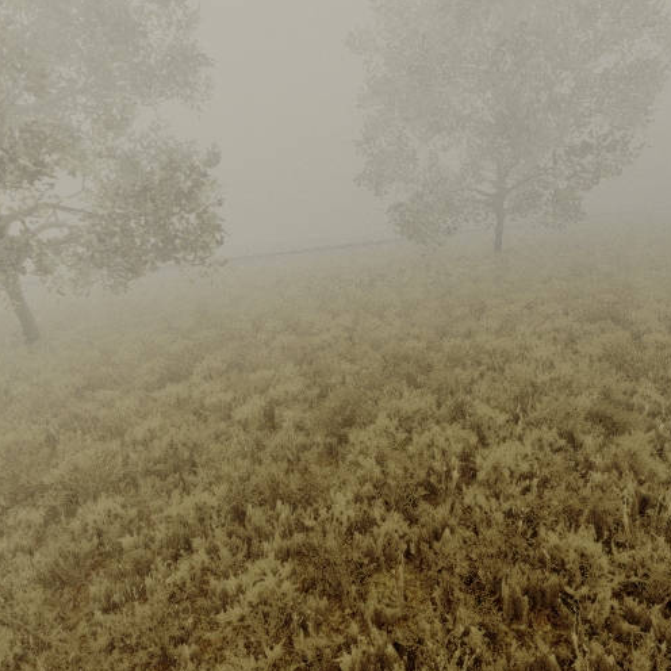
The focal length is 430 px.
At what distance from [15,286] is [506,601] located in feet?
51.6

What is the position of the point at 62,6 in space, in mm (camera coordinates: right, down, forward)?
(-9469, -11483, 15359)

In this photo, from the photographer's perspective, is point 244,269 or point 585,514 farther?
point 244,269

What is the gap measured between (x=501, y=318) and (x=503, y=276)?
7894 mm

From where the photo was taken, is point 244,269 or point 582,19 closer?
point 582,19

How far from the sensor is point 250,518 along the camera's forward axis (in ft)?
16.1

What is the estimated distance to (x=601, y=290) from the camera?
12.8m

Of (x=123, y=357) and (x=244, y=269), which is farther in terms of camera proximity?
(x=244, y=269)

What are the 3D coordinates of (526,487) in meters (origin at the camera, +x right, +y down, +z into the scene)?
(2.31, 1.83, 5.15)

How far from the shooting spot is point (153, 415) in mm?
7344

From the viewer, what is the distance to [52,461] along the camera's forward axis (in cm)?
564

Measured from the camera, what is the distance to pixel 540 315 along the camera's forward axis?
11.6 meters

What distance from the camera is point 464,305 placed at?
13683 mm

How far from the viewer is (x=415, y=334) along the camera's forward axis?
1046 cm

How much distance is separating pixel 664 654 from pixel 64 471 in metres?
6.33

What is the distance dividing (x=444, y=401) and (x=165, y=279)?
24.4 meters

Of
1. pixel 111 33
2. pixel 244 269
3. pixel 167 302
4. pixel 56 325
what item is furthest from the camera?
pixel 244 269

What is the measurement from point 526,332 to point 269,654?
870cm

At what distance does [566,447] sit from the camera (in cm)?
550

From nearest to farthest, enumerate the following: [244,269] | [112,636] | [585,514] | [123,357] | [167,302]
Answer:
[112,636]
[585,514]
[123,357]
[167,302]
[244,269]

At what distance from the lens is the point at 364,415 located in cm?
685

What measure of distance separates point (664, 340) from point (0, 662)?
35.4 feet
